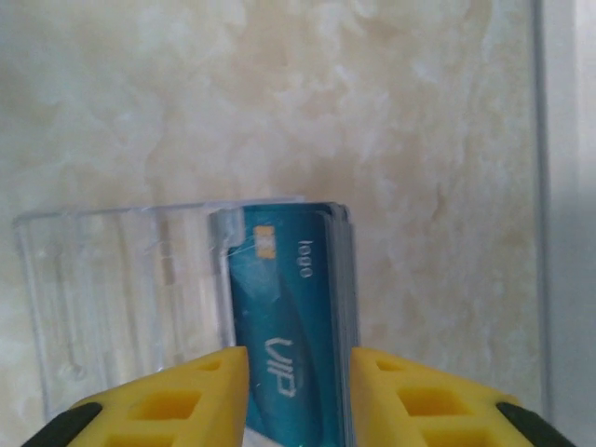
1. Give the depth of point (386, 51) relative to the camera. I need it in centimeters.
24.9 centimeters.
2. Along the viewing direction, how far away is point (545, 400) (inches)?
14.2 inches.
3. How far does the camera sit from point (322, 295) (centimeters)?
11.0 centimeters.
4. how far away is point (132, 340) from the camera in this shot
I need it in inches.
7.6 inches.
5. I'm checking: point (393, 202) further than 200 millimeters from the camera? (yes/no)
Yes.
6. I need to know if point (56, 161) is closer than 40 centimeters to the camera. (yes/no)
Yes.
